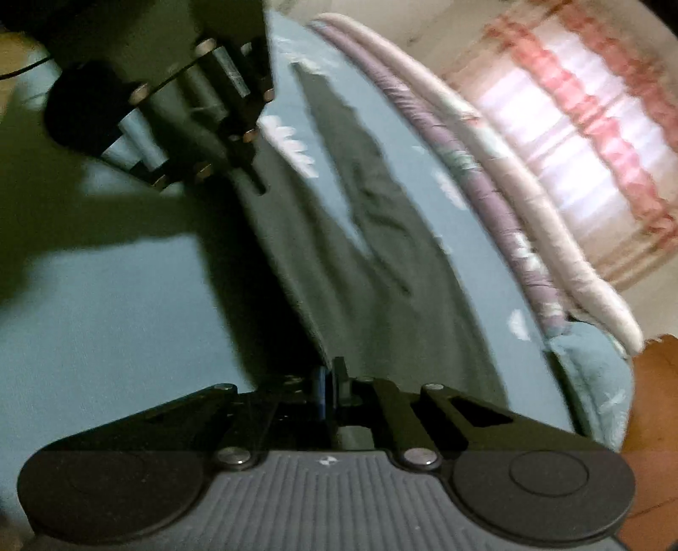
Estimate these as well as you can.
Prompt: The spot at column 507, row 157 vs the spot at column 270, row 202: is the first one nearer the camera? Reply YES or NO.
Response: NO

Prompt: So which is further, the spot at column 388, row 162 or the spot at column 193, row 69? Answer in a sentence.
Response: Of the pair the spot at column 388, row 162 and the spot at column 193, row 69, the one farther out is the spot at column 388, row 162.

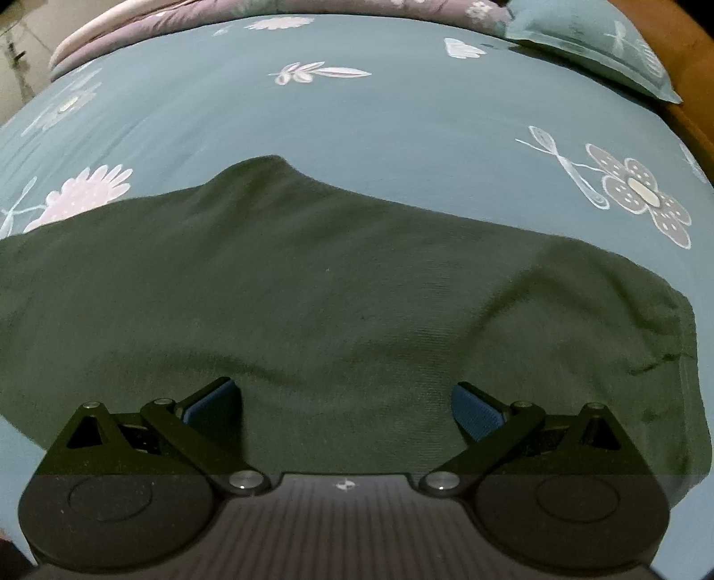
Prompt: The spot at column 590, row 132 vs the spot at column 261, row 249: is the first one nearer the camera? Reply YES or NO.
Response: NO

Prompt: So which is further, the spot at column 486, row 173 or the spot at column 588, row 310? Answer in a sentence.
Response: Of the pair the spot at column 486, row 173 and the spot at column 588, row 310, the one farther out is the spot at column 486, row 173.

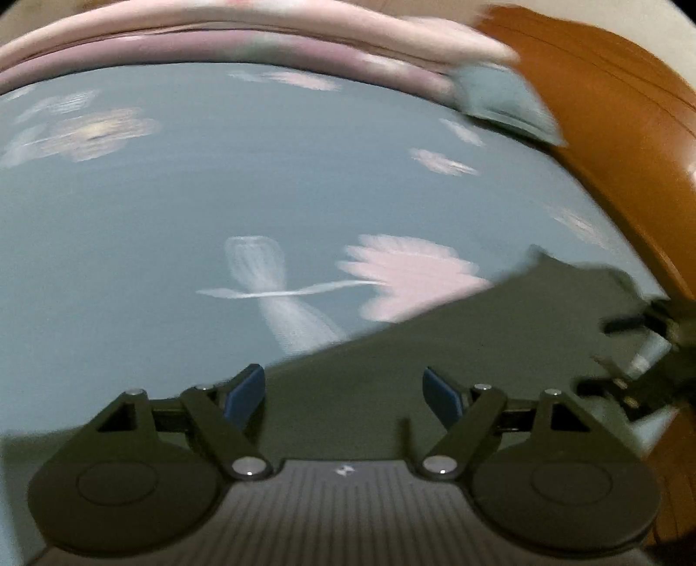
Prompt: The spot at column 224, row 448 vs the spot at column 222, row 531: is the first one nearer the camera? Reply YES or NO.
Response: NO

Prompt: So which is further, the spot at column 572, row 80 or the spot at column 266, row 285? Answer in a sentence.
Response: Of the pair the spot at column 572, row 80 and the spot at column 266, row 285, the one farther out is the spot at column 572, row 80.

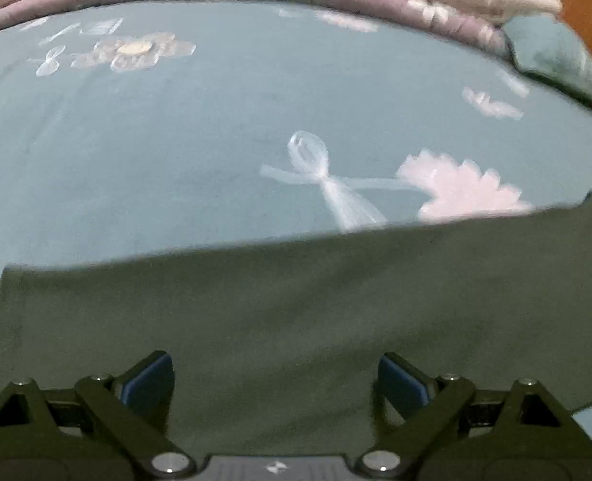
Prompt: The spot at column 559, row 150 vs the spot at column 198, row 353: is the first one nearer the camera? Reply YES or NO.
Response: NO

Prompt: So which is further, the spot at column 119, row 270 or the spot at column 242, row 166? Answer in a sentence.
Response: Of the pair the spot at column 119, row 270 and the spot at column 242, row 166, the one farther out is the spot at column 242, row 166.

